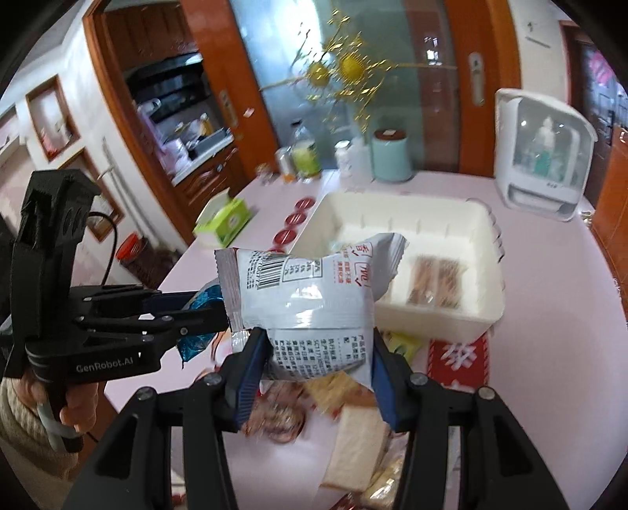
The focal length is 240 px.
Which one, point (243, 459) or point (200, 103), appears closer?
point (243, 459)

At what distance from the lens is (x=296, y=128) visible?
599 mm

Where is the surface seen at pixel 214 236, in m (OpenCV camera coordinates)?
(-0.245, -0.081, 0.544)

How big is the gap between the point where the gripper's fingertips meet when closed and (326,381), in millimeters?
176

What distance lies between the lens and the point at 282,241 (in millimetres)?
537

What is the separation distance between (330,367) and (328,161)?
2.542 ft

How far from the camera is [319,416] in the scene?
0.274 m

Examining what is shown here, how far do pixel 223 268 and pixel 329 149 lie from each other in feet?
2.367

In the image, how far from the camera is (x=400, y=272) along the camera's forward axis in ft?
1.314

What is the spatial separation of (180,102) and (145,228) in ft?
4.085

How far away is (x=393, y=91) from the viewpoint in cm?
50.4

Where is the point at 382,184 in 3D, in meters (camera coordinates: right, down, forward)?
(0.184, -0.232, 0.607)

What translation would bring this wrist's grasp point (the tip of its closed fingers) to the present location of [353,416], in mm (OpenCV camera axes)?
(42, 129, 104)

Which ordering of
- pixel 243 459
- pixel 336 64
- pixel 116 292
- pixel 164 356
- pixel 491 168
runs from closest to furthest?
pixel 116 292 → pixel 243 459 → pixel 164 356 → pixel 336 64 → pixel 491 168

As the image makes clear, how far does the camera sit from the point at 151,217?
1.293 m

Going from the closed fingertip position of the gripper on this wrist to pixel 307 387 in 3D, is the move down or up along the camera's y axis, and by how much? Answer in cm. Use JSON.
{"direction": "down", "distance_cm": 11.1}

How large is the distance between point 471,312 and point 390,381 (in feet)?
1.047

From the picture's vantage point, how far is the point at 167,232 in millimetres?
1369

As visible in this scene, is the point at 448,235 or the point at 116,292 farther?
the point at 448,235

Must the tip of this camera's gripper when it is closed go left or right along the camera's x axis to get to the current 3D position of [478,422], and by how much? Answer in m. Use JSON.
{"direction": "right", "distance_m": 0.049}

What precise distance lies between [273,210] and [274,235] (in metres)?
0.122

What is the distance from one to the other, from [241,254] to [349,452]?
24.4 cm

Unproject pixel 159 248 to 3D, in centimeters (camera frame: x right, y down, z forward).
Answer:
(-109.9, -15.5, 143.5)

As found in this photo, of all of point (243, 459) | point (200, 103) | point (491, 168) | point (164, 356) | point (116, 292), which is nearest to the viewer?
point (116, 292)

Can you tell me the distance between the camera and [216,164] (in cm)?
150.9

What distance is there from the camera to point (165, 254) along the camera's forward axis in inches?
56.63
